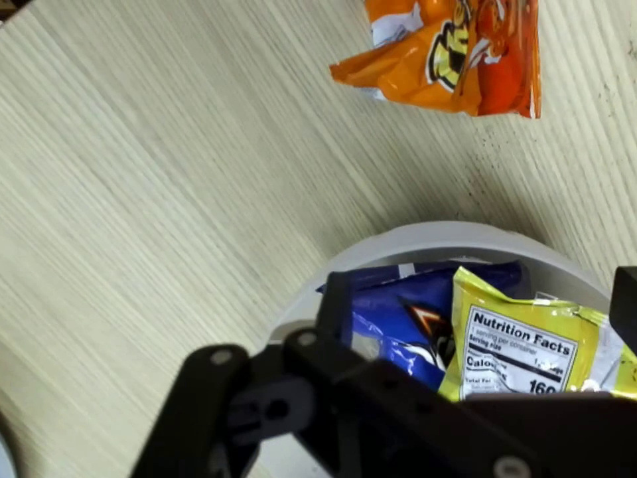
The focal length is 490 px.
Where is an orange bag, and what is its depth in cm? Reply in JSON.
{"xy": [453, 60], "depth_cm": 22.2}
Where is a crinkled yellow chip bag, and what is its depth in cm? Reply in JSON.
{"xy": [535, 346], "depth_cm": 21.0}
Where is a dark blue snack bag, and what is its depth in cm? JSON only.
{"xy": [403, 306], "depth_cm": 22.6}
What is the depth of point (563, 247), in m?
0.292
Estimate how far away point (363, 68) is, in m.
0.222
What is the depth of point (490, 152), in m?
0.268
